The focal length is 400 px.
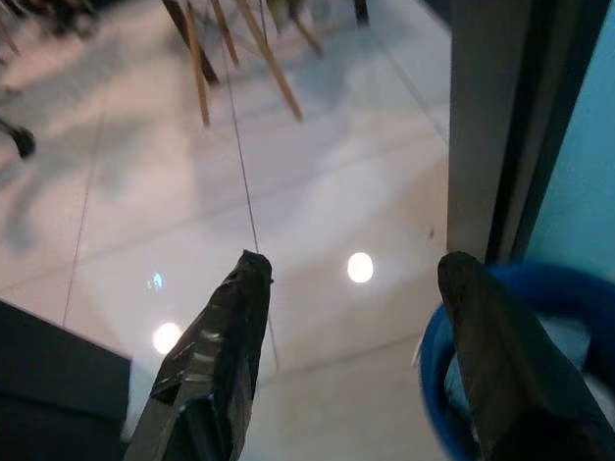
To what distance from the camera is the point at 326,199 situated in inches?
40.25

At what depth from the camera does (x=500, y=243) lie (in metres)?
0.59

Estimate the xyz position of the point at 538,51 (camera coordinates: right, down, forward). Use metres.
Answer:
(0.200, -0.156, 0.345)

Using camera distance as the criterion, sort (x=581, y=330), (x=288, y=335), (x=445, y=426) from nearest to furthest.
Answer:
(x=445, y=426)
(x=581, y=330)
(x=288, y=335)

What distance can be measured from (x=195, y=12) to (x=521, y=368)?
133.4cm

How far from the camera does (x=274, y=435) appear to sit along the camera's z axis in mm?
747

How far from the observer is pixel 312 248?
0.95 m

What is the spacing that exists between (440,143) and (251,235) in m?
0.54

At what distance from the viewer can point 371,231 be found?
0.93 meters

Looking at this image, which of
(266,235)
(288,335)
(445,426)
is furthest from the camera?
(266,235)

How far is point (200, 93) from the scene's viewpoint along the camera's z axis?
128.6 centimetres

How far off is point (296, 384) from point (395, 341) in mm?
214

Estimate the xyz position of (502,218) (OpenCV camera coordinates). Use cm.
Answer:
(27.1, -1.7, 55.2)

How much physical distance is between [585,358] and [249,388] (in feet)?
2.12

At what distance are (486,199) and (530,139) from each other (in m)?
0.15

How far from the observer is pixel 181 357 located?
69 millimetres

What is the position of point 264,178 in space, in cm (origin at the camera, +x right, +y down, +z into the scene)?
(-12.1, -14.7, 113.2)

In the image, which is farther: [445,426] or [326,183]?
[326,183]

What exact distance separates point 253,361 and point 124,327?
99.7 cm

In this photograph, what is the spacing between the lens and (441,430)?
1.432 ft

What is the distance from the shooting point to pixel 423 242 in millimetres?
882

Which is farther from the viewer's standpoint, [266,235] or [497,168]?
[266,235]

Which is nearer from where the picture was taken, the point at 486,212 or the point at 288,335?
the point at 486,212
